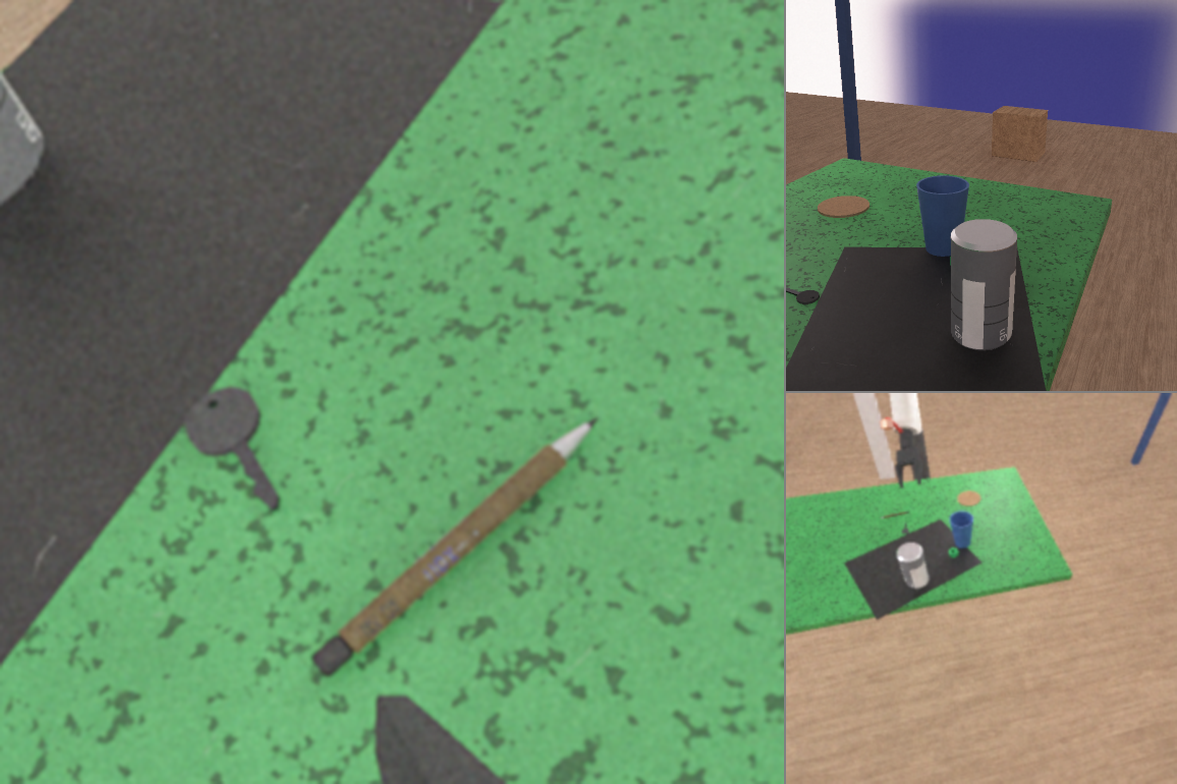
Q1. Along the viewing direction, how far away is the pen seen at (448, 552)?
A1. 25.2 centimetres

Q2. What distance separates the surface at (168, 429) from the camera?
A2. 31.1 centimetres

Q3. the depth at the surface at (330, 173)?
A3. 36.6 centimetres

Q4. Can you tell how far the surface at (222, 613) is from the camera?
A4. 26.5 centimetres

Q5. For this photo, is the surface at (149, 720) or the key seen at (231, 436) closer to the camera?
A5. The surface at (149, 720)

